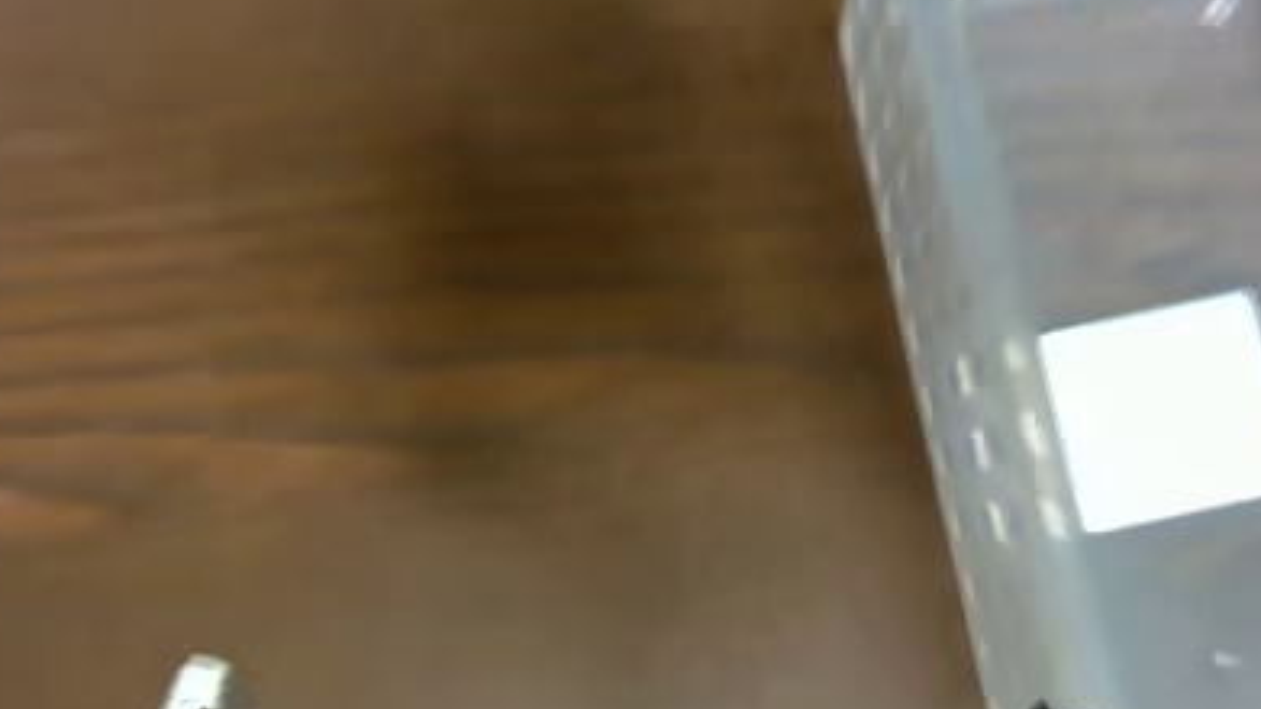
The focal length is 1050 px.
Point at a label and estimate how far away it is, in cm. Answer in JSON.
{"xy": [1165, 414], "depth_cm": 23.5}
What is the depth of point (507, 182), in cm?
24.7
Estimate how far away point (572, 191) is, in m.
0.25
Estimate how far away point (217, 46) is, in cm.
25.3
